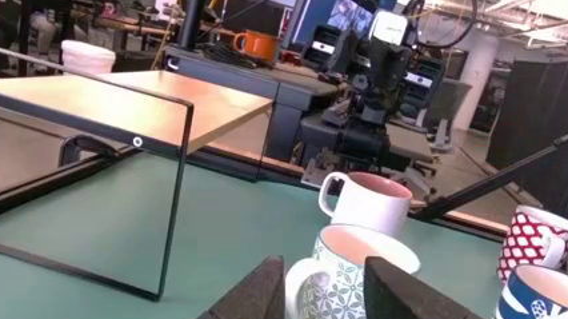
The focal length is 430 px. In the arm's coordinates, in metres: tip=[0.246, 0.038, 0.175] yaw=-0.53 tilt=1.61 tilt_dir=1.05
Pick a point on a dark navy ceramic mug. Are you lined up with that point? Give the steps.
Dark navy ceramic mug: at (554, 312)
Going straight down, the gripper lands: below the image
Gap right in the image ≈ 0.225 m
Gap up in the image ≈ 0.194 m
Image right, in the arm's axes = (cos(yaw), sin(yaw)) = (cos(-0.53), sin(-0.53)) = (0.863, -0.506)
Image up, in the arm's axes = (-sin(yaw), cos(yaw)) = (0.506, 0.863)
Move = gap right · image right + gap up · image up = 0.225 · (0.863, -0.506) + 0.194 · (0.506, 0.863) = (0.292, 0.054) m
Target = tip + move = (0.246, 0.038) + (0.292, 0.054) = (0.538, 0.092) m
Length of the move = √(0.292² + 0.054²) = 0.297 m
Lined up (within 0.02 m)? 0.297 ≥ 0.02, so no
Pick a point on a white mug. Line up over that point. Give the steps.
White mug: at (326, 306)
Going straight down, the gripper lands: below the image
Gap right in the image ≈ 0.048 m
Gap up in the image ≈ 0.191 m
Image right, in the arm's axes = (cos(yaw), sin(yaw)) = (cos(-0.53), sin(-0.53)) = (0.863, -0.506)
Image up, in the arm's axes = (-sin(yaw), cos(yaw)) = (0.506, 0.863)
Move = gap right · image right + gap up · image up = 0.048 · (0.863, -0.506) + 0.191 · (0.506, 0.863) = (0.138, 0.141) m
Target = tip + move = (0.246, 0.038) + (0.138, 0.141) = (0.384, 0.179) m
Length of the move = √(0.138² + 0.141²) = 0.197 m
Already lined up (within 0.02 m)? 0.197 ≥ 0.02, so no
